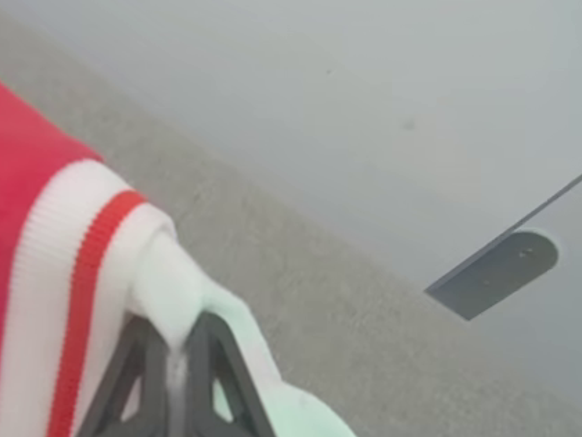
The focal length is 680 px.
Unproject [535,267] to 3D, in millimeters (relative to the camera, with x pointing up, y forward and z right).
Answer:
(-38, 578, 187)

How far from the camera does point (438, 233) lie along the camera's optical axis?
0.554 m

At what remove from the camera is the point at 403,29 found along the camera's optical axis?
0.432 m

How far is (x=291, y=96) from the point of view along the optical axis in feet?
1.601

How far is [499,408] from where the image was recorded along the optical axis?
332mm

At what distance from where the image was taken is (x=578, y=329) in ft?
2.014

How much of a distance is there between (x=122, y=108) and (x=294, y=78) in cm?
19.1

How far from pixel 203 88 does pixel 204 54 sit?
31 millimetres

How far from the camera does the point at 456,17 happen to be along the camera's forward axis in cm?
41.9

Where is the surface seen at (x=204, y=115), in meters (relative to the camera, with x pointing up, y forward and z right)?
(0.078, 0.520, -0.066)

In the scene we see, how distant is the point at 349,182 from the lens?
0.535 meters

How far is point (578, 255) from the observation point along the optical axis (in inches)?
22.00

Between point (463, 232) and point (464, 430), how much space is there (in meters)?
0.256

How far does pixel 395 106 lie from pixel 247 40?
0.108 meters

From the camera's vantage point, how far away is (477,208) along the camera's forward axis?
530 millimetres

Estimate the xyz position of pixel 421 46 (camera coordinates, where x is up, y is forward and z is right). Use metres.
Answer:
(0.105, 0.439, 0.078)

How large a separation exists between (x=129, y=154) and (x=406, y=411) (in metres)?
0.159
